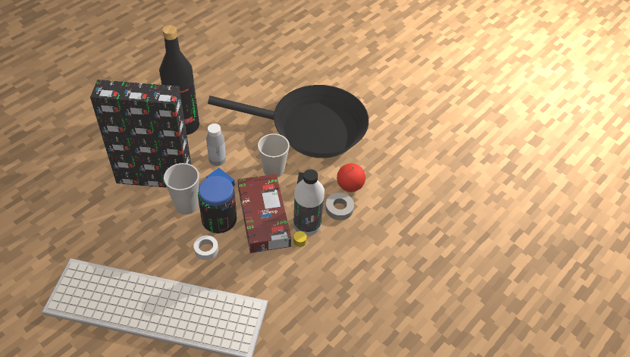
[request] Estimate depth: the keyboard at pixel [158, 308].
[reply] 1.31 m
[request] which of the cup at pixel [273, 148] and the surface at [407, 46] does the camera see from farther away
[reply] the surface at [407, 46]
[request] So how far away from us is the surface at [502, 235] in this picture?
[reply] 1.49 m
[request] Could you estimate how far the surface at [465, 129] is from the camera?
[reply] 1.70 m
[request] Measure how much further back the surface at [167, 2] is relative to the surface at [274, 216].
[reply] 0.53 m
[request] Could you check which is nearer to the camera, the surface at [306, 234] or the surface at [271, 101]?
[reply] the surface at [306, 234]
